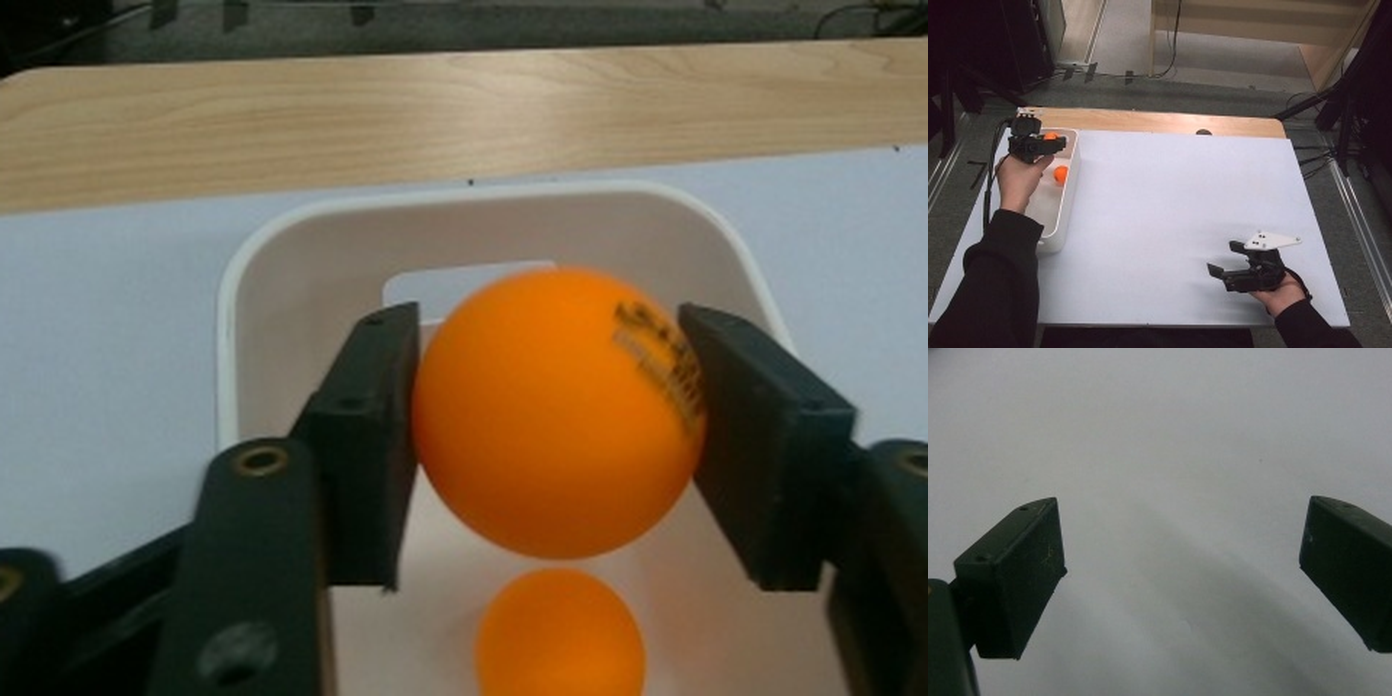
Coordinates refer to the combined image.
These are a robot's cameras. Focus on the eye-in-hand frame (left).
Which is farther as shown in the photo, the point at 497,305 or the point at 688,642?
the point at 688,642

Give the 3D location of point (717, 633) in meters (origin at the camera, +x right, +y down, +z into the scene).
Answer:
(0.058, 0.066, 0.142)

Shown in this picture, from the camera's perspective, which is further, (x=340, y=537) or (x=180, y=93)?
(x=180, y=93)

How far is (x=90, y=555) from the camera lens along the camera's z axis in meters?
0.176

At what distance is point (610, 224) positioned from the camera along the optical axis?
134mm

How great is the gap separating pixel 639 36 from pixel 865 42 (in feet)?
3.905

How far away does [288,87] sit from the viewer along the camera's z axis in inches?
11.70

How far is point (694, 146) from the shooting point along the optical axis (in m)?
0.303

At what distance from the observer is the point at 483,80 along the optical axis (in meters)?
0.311

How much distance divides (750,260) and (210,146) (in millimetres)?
240

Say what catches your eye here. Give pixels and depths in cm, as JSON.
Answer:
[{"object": "white tray", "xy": [251, 261], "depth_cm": 11.0}, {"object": "orange ball", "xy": [555, 410], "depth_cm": 8.0}]

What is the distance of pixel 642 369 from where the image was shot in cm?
8.3

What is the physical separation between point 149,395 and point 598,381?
0.167 m

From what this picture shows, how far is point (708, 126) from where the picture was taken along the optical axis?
0.310m

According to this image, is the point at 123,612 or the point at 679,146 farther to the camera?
the point at 679,146

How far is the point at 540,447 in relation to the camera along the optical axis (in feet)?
0.264

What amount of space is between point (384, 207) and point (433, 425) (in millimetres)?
51

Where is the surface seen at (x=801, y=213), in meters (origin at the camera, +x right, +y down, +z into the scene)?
(0.143, -0.057, 0.260)
